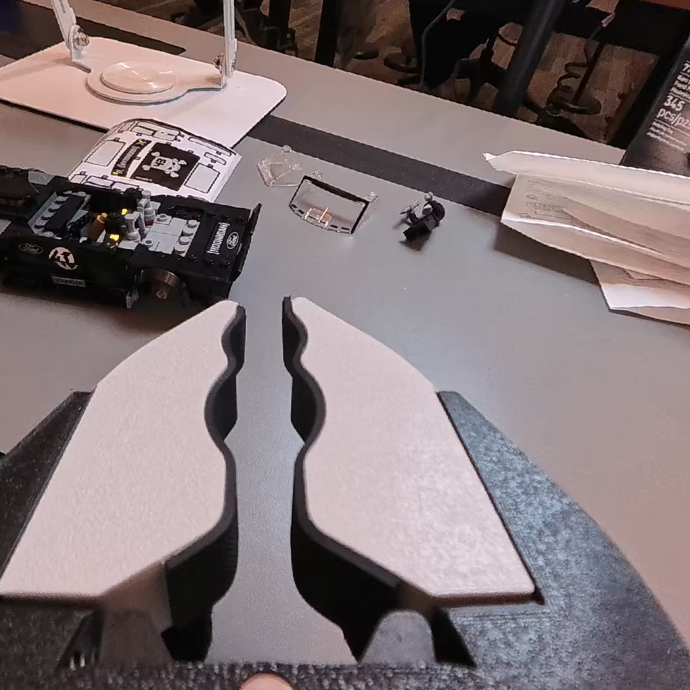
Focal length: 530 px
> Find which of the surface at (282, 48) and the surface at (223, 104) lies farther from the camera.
The surface at (282, 48)
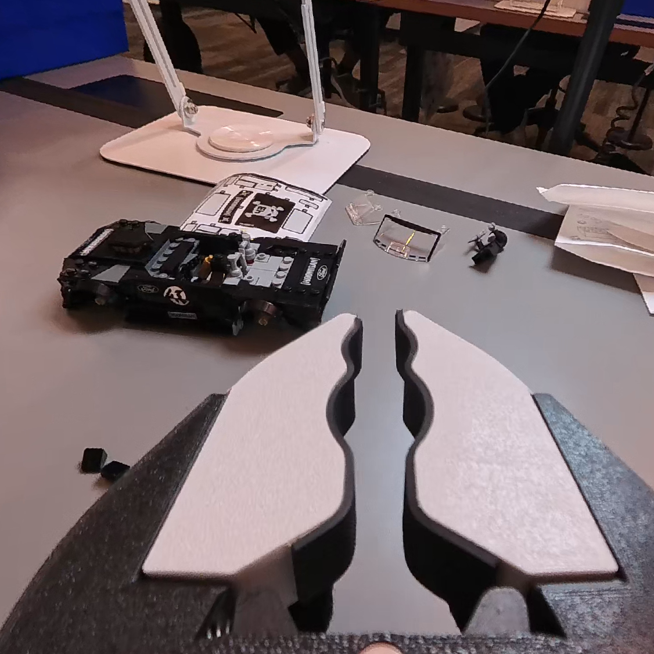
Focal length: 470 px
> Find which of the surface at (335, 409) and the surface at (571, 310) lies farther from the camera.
The surface at (571, 310)
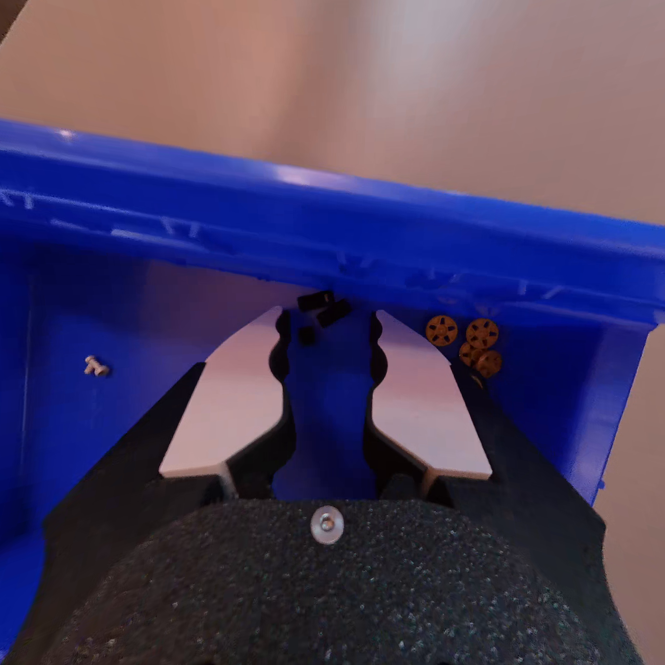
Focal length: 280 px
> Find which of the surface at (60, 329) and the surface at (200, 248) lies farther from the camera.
The surface at (60, 329)
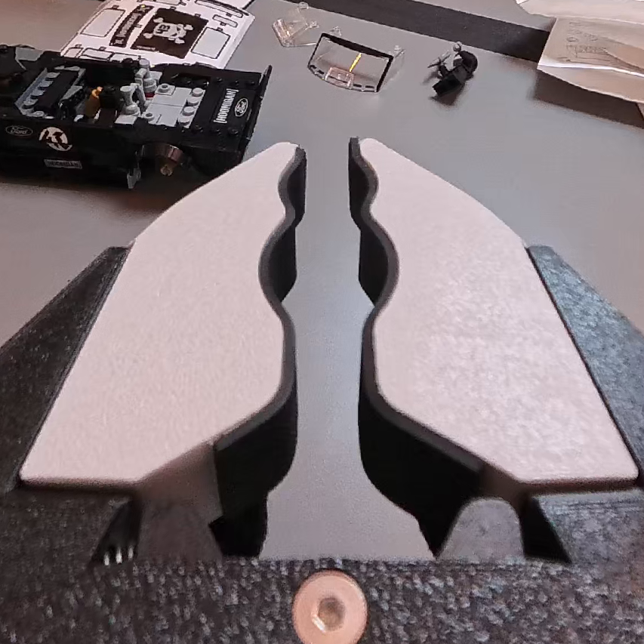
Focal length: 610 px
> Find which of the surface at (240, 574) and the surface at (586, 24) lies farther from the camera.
The surface at (586, 24)
